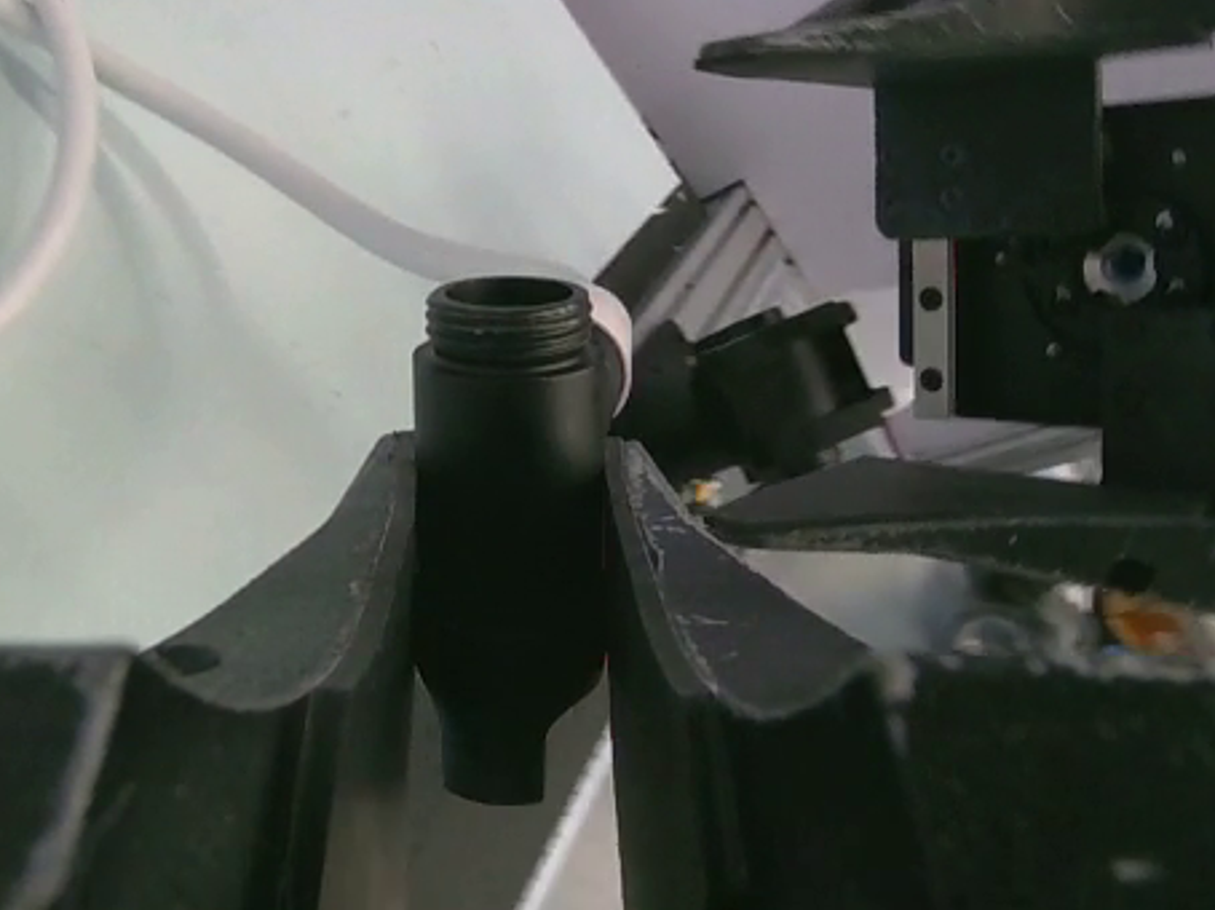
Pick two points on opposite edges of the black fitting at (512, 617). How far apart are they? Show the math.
Physical size ~ 6.4 cm
Opposite edges: (510, 804), (516, 279)
Size in the image = sqrt((516 - 510)**2 + (804 - 279)**2) = 525 px
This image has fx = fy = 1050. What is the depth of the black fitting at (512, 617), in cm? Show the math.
Depth = focal length * physical size / size in the image = 1050 * 6.4 / 525 = 12.8 cm
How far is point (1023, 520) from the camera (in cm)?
20.1
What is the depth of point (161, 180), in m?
0.46
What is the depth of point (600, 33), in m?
0.83
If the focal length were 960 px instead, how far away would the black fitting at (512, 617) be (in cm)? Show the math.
Depth = focal length * physical size / size in the image = 960 * 6.4 / 525 = 11.7 cm
